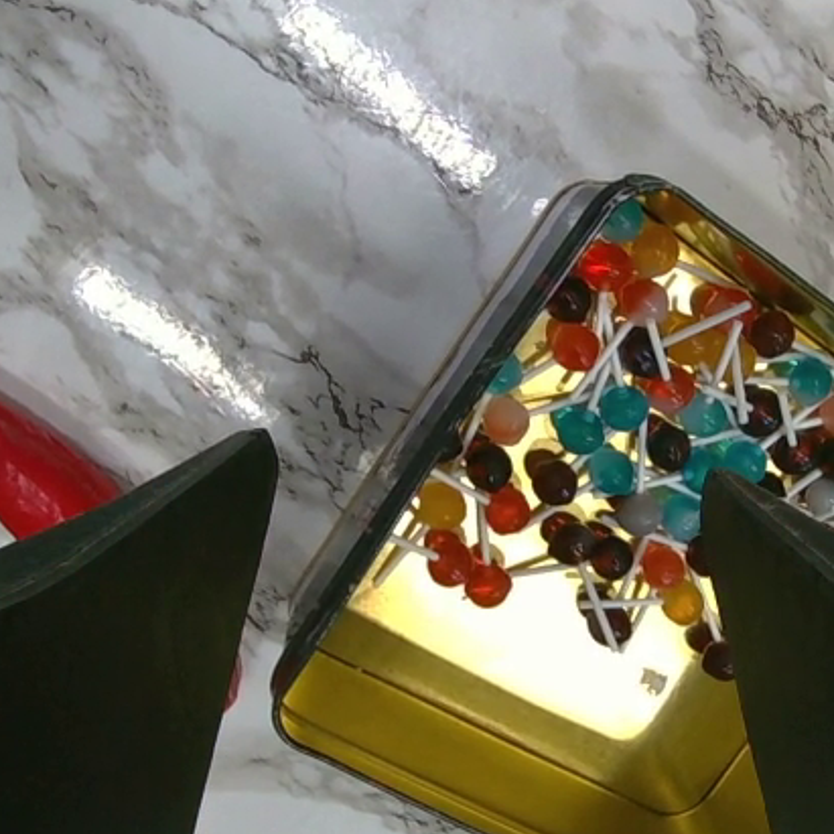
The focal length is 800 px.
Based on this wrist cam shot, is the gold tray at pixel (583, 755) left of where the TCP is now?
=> no
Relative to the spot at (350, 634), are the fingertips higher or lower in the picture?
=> higher
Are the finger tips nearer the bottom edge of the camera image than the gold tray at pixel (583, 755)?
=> no
